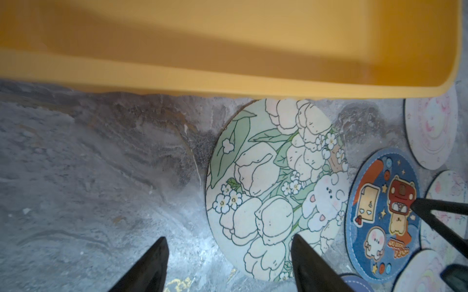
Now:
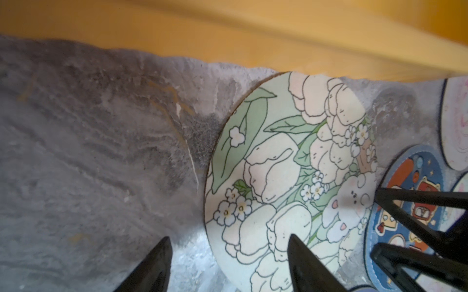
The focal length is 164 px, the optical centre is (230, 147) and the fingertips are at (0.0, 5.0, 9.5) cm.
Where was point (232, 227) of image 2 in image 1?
[227, 214]
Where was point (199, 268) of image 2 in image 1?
[202, 247]
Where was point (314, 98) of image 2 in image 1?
[287, 115]
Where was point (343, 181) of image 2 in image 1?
[318, 179]
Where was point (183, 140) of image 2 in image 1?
[189, 149]
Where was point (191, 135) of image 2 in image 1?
[195, 146]
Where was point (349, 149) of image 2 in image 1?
[320, 153]
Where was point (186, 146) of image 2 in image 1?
[191, 154]
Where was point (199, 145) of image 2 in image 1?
[201, 153]
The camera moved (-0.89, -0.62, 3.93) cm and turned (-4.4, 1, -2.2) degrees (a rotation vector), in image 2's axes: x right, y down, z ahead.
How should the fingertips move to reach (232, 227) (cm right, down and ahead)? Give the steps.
Same point in image 1: (227, 214)
Lens distortion: small
Corrected for the turn = (227, 214) rotated by (4.4, -1, 2.2) degrees = (222, 200)
Disparity in y = 200 − 227 = -27 px
Pixels from centre = 200 − 147 = 53 px
Depth = (focal length × move down − pixels from centre × move ahead) ÷ disparity = (164 × (-0.62) − 53 × 3.93) ÷ (-27) = (-101.68 − 208.29) ÷ (-27) = -309.97 ÷ (-27) = 11.5 cm
Right of the camera ≈ 0.1 cm
Down from the camera ≈ 5.2 cm
From the fingertips = (right, down, depth) − fingertips = (0.1, 5.2, 11.5) − (0.0, 5.0, 9.5) = (0.1, 0.2, 2.0) cm
Between the fingers? no
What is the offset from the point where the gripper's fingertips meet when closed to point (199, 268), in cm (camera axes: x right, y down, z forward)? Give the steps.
Same point in image 1: (202, 247)
Lens distortion: small
Corrected for the turn = (202, 247) rotated by (4.4, -1, 2.2) degrees = (197, 230)
Disparity in y = 230 − 268 = -38 px
Pixels from centre = 230 − 147 = 83 px
Depth = (focal length × move down − pixels from centre × move ahead) ÷ disparity = (164 × (-0.62) − 83 × 3.93) ÷ (-38) = (-101.68 − 326.19) ÷ (-38) = -427.87 ÷ (-38) = 11.3 cm
Right of the camera ≈ -2.2 cm
Down from the camera ≈ 7.8 cm
From the fingertips = (right, down, depth) − fingertips = (-2.2, 7.8, 11.3) − (0.0, 5.0, 9.5) = (-2.2, 2.8, 1.8) cm
Between the fingers? no
